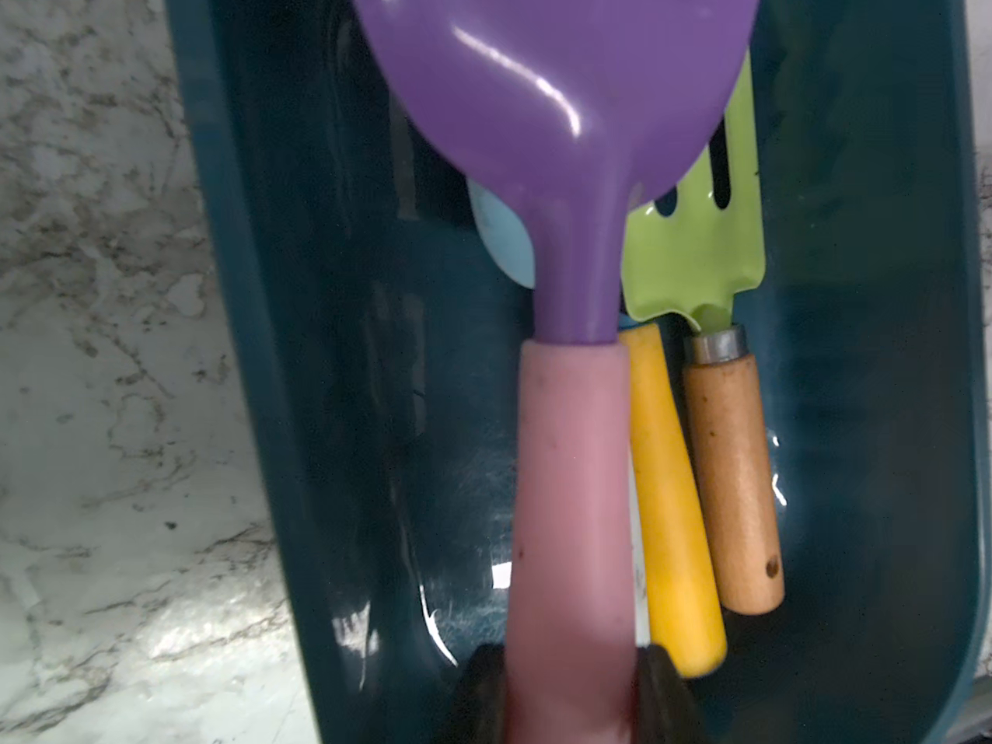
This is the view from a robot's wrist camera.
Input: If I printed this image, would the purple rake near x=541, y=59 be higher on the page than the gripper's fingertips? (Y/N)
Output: Y.
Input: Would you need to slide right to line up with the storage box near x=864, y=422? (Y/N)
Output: Y
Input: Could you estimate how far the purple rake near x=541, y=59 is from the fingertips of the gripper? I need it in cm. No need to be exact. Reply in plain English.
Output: The distance separating the purple rake near x=541, y=59 from the fingertips is 9 centimetres.
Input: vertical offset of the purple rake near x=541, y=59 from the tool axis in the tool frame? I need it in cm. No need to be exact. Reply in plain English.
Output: For the arm to point straight at the purple rake near x=541, y=59, its up/down shift in the tool frame is 9 centimetres up.
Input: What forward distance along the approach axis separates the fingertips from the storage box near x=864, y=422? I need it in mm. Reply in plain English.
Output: In the pointing direction, the distance still to close between the jaws and the storage box near x=864, y=422 is 74 millimetres.
